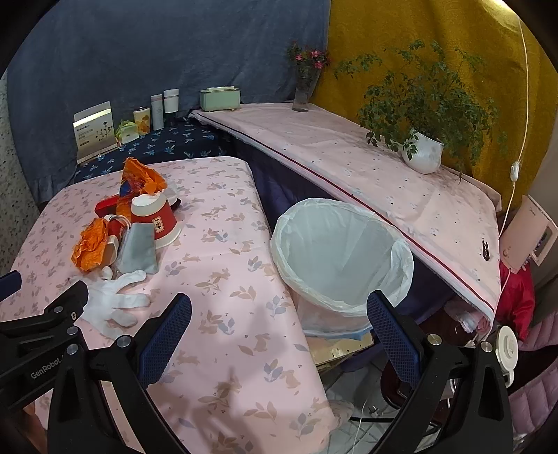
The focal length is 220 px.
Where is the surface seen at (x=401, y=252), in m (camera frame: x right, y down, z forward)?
(0.221, 0.032, 0.349)

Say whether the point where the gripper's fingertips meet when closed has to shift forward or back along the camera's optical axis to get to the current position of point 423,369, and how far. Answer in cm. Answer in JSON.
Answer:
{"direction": "back", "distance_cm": 7.7}

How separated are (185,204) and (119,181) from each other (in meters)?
0.26

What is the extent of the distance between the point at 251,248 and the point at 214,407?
23.7cm

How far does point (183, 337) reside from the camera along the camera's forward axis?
8.76 inches

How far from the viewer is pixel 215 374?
7.76 inches

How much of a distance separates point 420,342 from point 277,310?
218mm

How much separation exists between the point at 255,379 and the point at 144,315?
0.16 metres

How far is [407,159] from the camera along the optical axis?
640 mm

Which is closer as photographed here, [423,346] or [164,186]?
[423,346]

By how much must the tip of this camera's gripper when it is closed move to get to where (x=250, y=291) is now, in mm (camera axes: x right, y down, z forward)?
(-42, 40, 154)

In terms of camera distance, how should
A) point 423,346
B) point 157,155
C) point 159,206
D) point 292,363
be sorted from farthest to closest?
point 157,155
point 159,206
point 292,363
point 423,346

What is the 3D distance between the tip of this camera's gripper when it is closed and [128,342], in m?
0.09

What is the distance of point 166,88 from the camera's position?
78.8cm

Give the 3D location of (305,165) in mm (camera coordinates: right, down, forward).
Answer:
(64, -174, 523)

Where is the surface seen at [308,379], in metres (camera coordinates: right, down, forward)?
(0.031, 0.163, 0.203)

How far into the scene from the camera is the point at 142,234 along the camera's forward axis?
269mm

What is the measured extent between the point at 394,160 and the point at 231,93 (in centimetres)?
79.2

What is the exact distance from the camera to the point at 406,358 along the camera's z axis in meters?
0.06

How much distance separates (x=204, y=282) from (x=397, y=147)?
732 millimetres

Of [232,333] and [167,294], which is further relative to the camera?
[167,294]

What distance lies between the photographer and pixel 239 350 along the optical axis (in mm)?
223

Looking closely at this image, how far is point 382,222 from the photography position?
1.323 ft

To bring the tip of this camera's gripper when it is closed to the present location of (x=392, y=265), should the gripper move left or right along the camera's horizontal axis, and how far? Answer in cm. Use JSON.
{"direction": "right", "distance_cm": 20.6}

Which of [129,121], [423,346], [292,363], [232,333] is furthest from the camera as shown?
[129,121]

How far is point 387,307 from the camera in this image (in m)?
0.09
